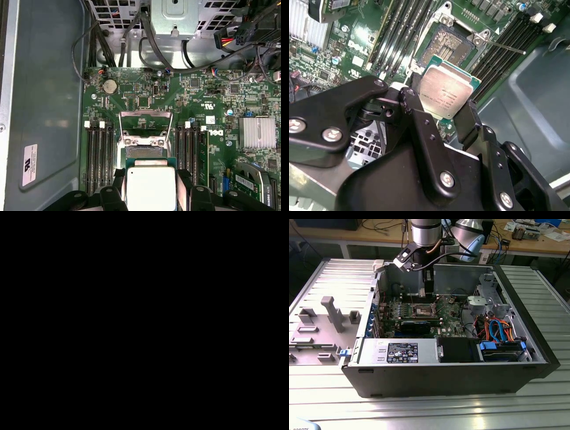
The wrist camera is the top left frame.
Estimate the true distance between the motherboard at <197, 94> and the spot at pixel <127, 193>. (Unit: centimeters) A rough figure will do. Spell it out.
seventeen centimetres
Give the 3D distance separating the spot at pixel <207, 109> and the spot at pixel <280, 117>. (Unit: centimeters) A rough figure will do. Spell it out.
eleven centimetres
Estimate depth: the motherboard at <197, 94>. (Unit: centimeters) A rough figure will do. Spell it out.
twenty-five centimetres
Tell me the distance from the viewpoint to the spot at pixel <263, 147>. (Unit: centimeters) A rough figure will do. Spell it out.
twenty-three centimetres
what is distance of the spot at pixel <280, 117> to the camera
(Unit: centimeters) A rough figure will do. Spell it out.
twenty-five centimetres
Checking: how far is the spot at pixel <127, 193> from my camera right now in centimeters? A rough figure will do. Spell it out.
fourteen centimetres
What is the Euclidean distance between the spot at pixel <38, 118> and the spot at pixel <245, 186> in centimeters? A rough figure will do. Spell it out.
twenty-three centimetres
